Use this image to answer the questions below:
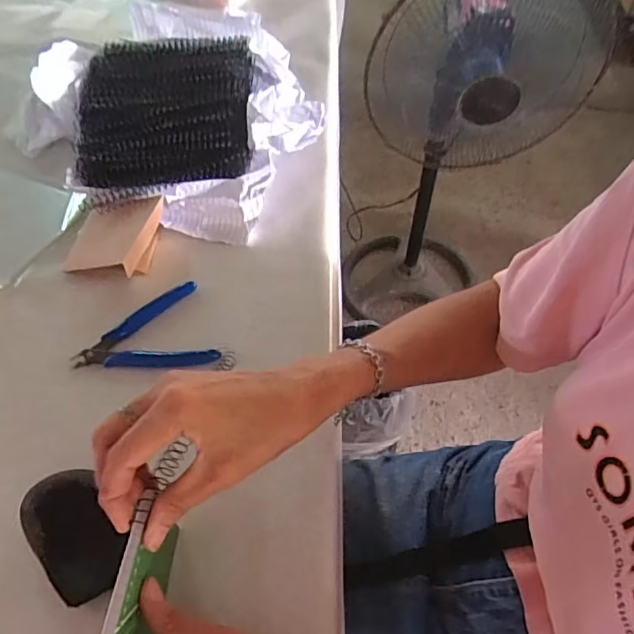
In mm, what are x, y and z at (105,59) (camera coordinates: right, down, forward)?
(-223, -270, 582)

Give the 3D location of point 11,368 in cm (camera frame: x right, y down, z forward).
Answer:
(-25.7, 4.4, 44.2)

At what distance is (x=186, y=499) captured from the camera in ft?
0.944

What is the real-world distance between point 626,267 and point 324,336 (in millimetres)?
244

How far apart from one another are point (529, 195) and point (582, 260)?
1423mm

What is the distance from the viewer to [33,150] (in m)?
0.599

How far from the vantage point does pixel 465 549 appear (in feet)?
1.401

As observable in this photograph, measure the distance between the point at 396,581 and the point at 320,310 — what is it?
25.8 cm

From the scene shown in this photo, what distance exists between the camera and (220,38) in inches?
23.81

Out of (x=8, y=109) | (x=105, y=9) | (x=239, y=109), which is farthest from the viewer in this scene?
(x=105, y=9)

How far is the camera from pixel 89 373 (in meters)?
0.437

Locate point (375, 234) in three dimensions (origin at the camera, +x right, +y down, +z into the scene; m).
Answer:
(0.172, -0.235, 1.555)

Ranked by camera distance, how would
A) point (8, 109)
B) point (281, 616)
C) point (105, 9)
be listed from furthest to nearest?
point (105, 9)
point (8, 109)
point (281, 616)

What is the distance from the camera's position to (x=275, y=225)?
20.77 inches

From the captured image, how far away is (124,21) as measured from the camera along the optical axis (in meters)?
0.701

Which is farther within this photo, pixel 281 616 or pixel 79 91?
pixel 79 91

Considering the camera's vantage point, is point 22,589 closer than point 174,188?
Yes

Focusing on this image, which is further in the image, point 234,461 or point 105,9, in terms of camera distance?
point 105,9

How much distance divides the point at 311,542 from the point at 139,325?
240mm

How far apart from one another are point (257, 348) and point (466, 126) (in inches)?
26.20

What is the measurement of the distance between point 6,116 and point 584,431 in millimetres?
696

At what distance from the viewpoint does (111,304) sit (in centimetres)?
48.8

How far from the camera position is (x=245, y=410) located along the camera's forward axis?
0.293 meters
